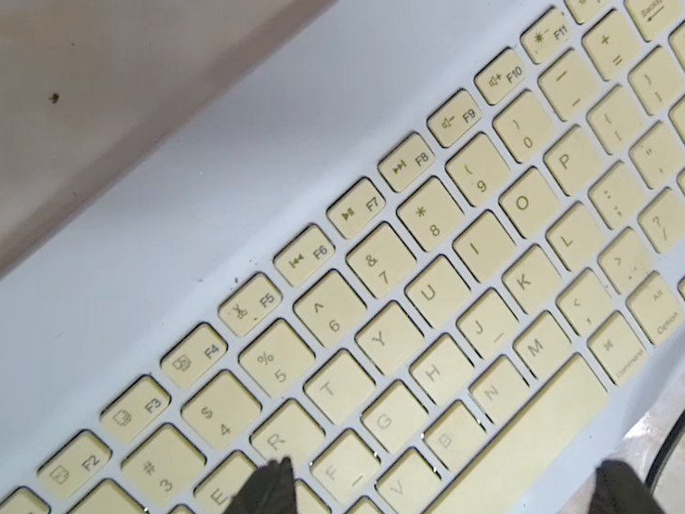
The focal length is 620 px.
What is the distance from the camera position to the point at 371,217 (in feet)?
0.516

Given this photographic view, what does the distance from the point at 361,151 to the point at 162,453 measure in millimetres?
82

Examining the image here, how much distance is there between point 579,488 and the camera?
0.192m

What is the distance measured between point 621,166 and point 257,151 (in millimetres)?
100

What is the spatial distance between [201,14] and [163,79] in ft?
0.053

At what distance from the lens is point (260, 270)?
0.517 feet

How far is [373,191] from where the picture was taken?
156mm

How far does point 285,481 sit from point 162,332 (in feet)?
0.223

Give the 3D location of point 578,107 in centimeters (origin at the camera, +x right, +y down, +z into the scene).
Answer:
(6.5, -3.9, 16.0)

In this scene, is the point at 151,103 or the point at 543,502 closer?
the point at 151,103

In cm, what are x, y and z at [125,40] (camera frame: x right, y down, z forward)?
(-4.7, -4.6, 14.0)

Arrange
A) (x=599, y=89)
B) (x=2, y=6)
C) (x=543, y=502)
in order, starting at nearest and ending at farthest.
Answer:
(x=2, y=6)
(x=599, y=89)
(x=543, y=502)

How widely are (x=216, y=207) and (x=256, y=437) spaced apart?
55mm

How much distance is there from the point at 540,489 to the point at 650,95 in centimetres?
11.2

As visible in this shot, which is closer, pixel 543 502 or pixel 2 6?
pixel 2 6

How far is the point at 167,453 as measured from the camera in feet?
0.540

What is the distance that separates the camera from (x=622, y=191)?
16.9 cm

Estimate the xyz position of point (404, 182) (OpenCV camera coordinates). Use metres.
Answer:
(0.017, -0.018, 0.157)

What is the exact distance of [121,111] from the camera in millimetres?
144

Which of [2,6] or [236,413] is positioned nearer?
[2,6]

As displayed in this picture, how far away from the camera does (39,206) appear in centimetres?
14.6

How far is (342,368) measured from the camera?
0.546 ft

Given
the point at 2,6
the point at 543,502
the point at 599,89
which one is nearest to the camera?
the point at 2,6
